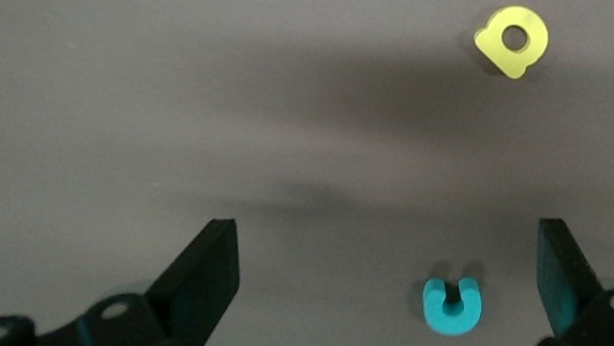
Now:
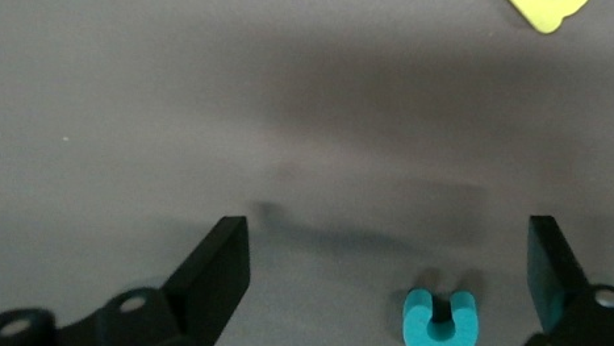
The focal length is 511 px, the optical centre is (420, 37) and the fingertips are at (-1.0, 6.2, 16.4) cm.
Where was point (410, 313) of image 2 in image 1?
[428, 297]
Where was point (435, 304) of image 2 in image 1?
[447, 289]
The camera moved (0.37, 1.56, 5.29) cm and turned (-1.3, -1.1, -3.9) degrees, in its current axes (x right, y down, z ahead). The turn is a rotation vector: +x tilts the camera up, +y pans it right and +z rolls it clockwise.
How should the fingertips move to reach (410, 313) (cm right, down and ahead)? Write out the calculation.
In image 1: (428, 297)
Lens distortion: small
Corrected for the turn = (428, 297) rotated by (1.3, 1.1, 3.9) degrees = (421, 283)
Shift in y = 283 - 313 = -30 px
Pixels from centre = 283 - 37 = 246 px
Depth = (focal length * move down - pixels from centre * move ahead) / shift = (511 * 1.56 - 246 * 5.29) / (-30) = (797.16 - 1301.34) / (-30) = -504.18 / (-30) = 16.8 cm
Right of the camera = (x - centre x) * depth / focal length = (410 - 420) * 16.8 / 511 = -0.3 cm
Down from the camera = (y - centre y) * depth / focal length = (313 - 37) * 16.8 / 511 = 9.1 cm
From the fingertips = (right, down, depth) - fingertips = (-0.3, 9.1, 16.8) - (-1.0, 6.2, 16.4) = (0.7, 2.9, 0.4) cm
Between the fingers? no
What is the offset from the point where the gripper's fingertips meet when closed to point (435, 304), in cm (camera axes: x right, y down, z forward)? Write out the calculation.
In image 1: (447, 289)
Lens distortion: small
Corrected for the turn = (447, 289) rotated by (1.3, 1.1, 3.9) degrees = (440, 277)
Shift in y = 277 - 304 = -27 px
Pixels from centre = 277 - 37 = 240 px
Depth = (focal length * move down - pixels from centre * move ahead) / shift = (511 * 1.56 - 240 * 5.29) / (-27) = (797.16 - 1269.6) / (-27) = -472.44 / (-27) = 17.5 cm
Right of the camera = (x - centre x) * depth / focal length = (435 - 420) * 17.5 / 511 = 0.5 cm
Down from the camera = (y - centre y) * depth / focal length = (304 - 37) * 17.5 / 511 = 9.1 cm
From the fingertips = (right, down, depth) - fingertips = (0.5, 9.1, 17.5) - (-1.0, 6.2, 16.4) = (1.5, 2.9, 1.1) cm
Between the fingers? no
